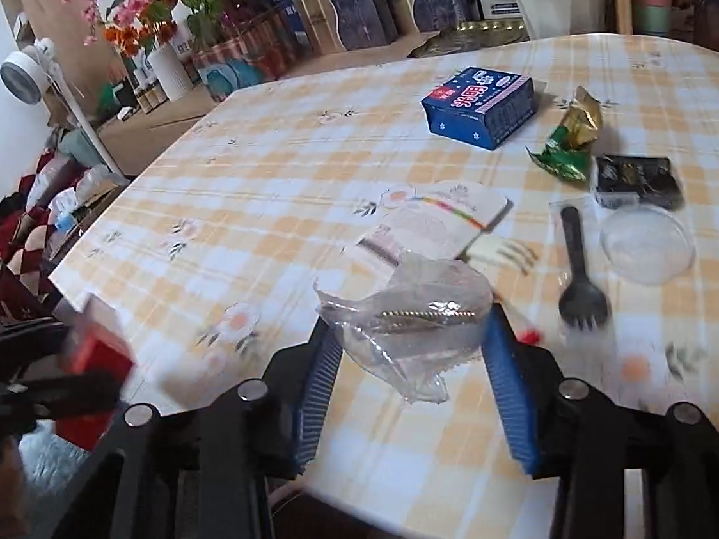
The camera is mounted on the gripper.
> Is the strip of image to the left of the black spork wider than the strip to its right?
Yes
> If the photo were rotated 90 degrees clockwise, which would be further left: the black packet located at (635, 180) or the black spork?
The black spork
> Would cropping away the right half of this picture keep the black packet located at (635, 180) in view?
No
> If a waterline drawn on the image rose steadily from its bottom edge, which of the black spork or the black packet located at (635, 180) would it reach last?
The black packet
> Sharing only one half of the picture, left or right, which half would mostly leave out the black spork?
Left
